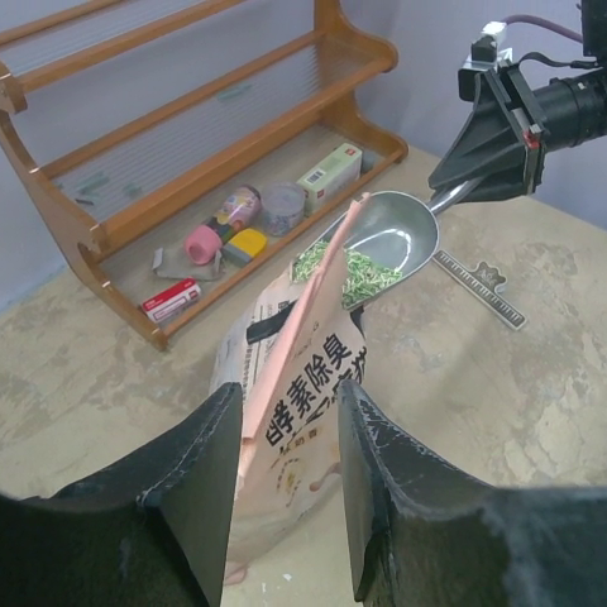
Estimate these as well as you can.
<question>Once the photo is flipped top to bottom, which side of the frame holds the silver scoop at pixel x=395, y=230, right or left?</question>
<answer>Right.</answer>
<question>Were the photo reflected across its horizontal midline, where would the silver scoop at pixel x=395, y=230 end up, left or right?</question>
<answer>Right.</answer>
